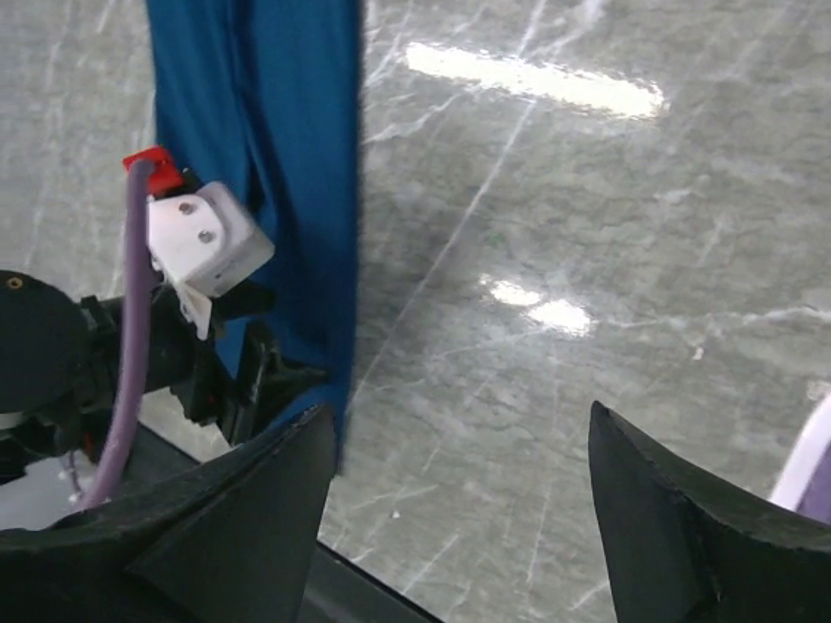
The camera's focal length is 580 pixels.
How big is the sideways gap from the hand to the blue cloth at (258, 75), and which way (m)? A rough figure will do.
Answer: left: 0.15 meters
Robot, how far forward along the tool axis is the blue cloth at (258, 75) from your fingertips (m)? A rough figure will do.
Answer: approx. 0.32 meters
